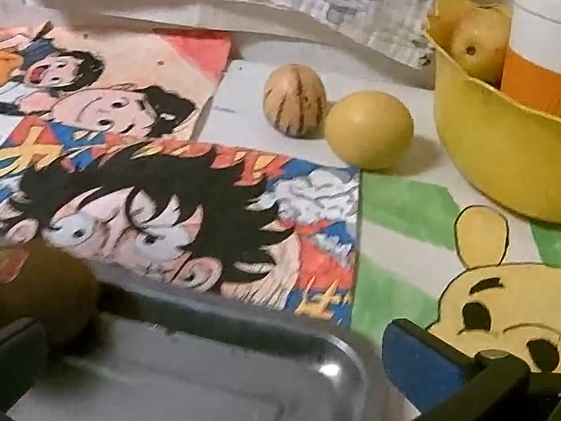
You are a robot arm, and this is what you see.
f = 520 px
<question>Which is more close to camera, the printed cloth at [101, 80] or the striped fruit at [295, 102]?
A) the striped fruit
B) the printed cloth</question>
<answer>A</answer>
<question>Check whether the width of the striped fruit at [295, 102] is under 0.8 inches.
A) No
B) Yes</question>
<answer>A</answer>
